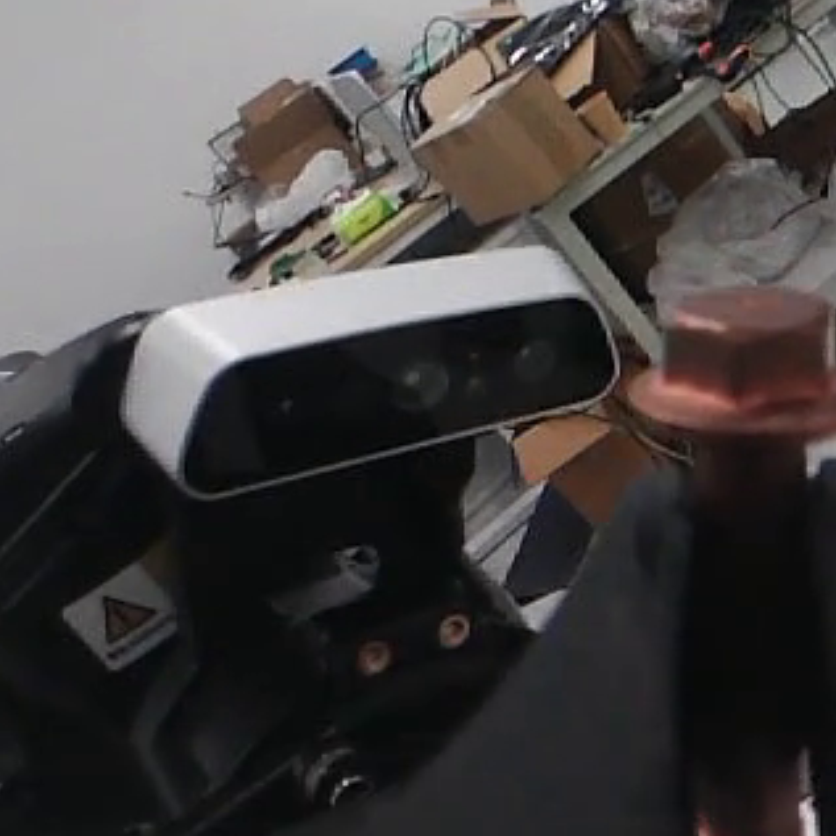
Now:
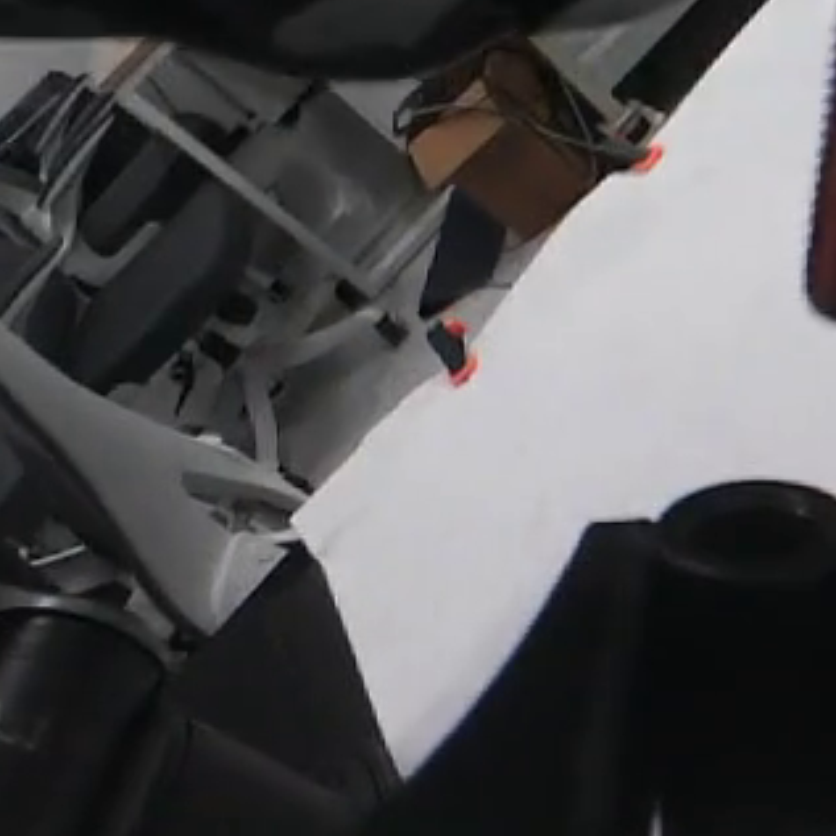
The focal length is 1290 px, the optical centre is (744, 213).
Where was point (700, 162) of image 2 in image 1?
hidden
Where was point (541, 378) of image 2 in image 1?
hidden
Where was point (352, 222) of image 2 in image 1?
hidden
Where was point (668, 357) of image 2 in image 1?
hidden
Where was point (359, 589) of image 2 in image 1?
out of view
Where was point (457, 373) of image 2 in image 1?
hidden
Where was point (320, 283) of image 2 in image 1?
hidden
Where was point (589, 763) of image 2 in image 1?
on the gripper
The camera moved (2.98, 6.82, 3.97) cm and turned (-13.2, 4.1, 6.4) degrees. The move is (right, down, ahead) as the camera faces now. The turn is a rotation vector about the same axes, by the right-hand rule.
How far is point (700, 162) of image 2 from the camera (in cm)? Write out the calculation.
In image 1: hidden, so can't triangulate
Estimated depth: about 67.0 cm
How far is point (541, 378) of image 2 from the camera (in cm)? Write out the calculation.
In image 1: hidden, so can't triangulate
Estimated depth: about 62.7 cm
